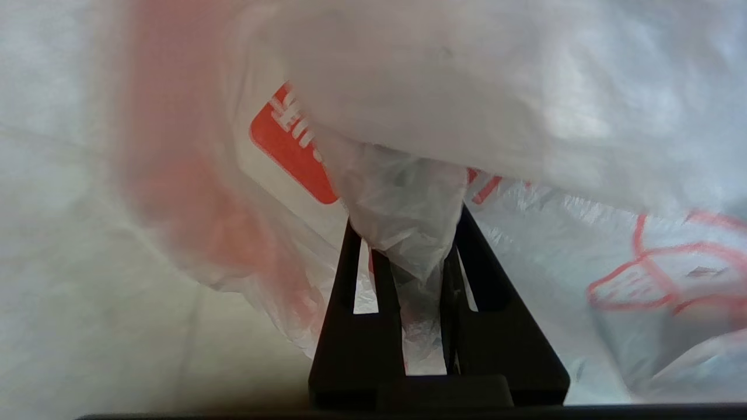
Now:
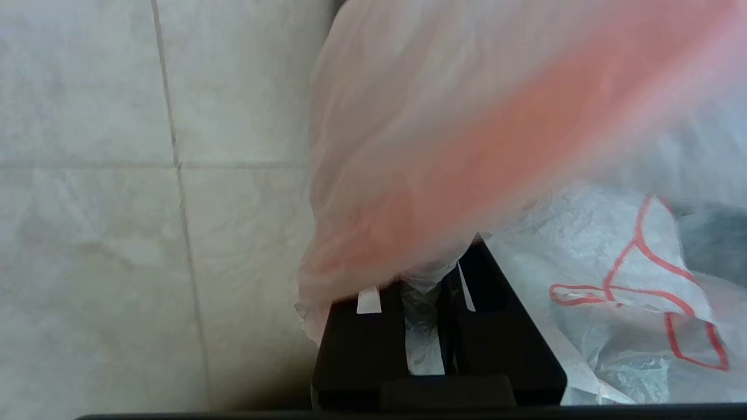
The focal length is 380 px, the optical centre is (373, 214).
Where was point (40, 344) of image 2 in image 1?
[47, 305]
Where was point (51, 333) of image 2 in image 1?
[60, 298]
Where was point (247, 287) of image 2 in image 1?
[243, 303]
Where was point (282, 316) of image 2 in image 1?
[267, 337]
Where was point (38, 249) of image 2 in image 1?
[76, 224]
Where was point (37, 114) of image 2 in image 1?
[117, 115]
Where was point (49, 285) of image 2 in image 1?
[74, 256]
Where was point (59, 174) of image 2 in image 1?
[117, 167]
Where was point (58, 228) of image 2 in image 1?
[99, 211]
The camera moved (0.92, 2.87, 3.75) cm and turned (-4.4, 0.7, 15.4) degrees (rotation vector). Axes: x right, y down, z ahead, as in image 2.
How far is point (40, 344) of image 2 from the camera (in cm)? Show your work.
Match in image 1: (47, 305)
Lens distortion: small
With the camera's turn undone = (47, 305) rotated by (4.4, -0.7, -15.4) degrees = (78, 358)
Shift in x = 78 − 40 = 38 px
Pixels from centre = 78 − 373 = -295 px
Depth = (focal length × move right − pixels from centre × move ahead) ÷ shift = (380 × 0.92 − (-295) × 3.75) ÷ 38 = (349.6 − (-1106.25)) ÷ 38 = 1455.85 ÷ 38 = 38.3 cm
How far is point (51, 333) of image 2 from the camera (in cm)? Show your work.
Match in image 1: (60, 298)
Lens distortion: small
With the camera's turn undone = (60, 298) rotated by (4.4, -0.7, -15.4) degrees = (89, 348)
Shift in x = 89 − 51 = 38 px
Pixels from centre = 89 − 373 = -284 px
Depth = (focal length × move right − pixels from centre × move ahead) ÷ shift = (380 × 0.92 − (-284) × 3.75) ÷ 38 = (349.6 − (-1065)) ÷ 38 = 1414.6 ÷ 38 = 37.2 cm
